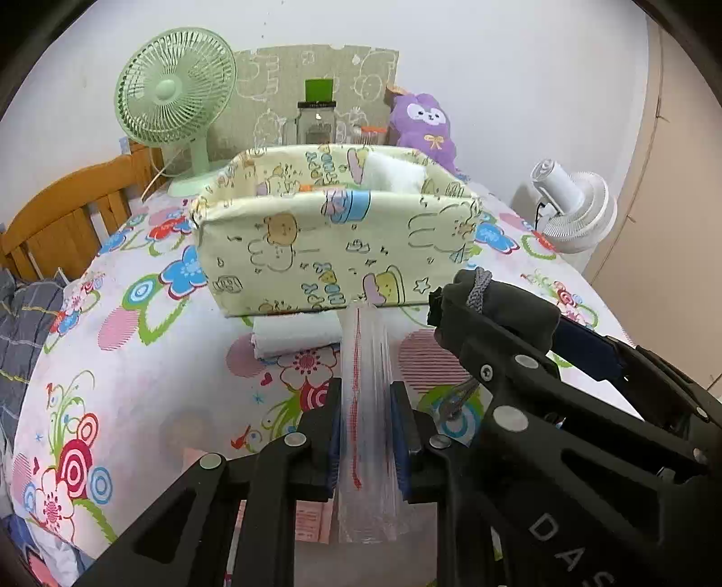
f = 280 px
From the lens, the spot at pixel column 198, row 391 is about 16.1 centimetres away.
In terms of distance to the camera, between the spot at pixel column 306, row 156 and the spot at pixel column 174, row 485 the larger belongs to the spot at pixel column 306, row 156.
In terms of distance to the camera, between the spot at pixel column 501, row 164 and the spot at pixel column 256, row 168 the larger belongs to the spot at pixel column 501, row 164.
